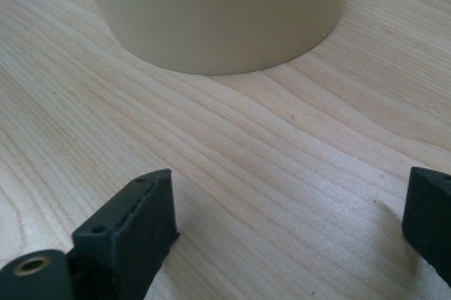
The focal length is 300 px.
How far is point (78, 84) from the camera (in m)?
0.14
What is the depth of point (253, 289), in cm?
9.2
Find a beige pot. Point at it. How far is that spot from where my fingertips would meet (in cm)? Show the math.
Where the fingertips would meet: pixel (286, 179), depth ~ 11.2 cm
Beige pot: pixel (196, 37), depth ~ 11.9 cm
Forward = object depth - fingertip depth = 11.9 - 11.2 = 0.7 cm
Right of the fingertips ~ -3.6 cm
Down from the fingertips ~ -5.7 cm
Total distance = sqrt(forward**2 + right**2 + down**2) = sqrt(0.7**2 + (-3.6)**2 + (-5.7)**2) = 6.8 cm
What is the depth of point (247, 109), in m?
0.13
